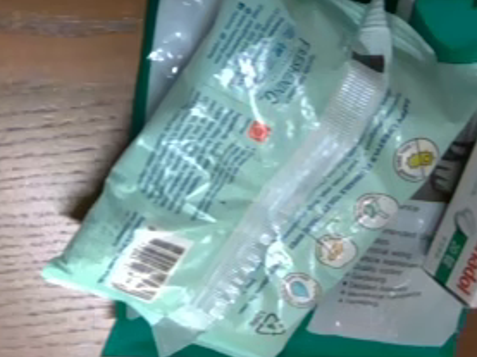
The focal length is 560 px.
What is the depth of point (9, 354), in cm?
21.6
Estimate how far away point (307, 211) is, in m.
0.164
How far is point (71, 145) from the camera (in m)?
0.189
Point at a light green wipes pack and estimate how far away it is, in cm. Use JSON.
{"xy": [314, 109], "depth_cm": 14.9}
